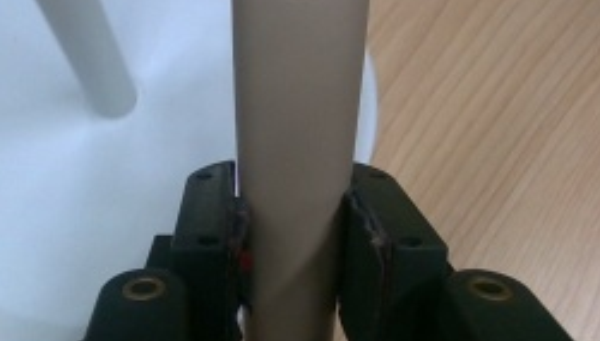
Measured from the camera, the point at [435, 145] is 214 mm away.
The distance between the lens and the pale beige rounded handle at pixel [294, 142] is 81 mm.
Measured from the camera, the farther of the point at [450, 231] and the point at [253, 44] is the point at [450, 231].
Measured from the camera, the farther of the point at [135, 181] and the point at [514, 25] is the point at [514, 25].
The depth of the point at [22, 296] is 171 mm.
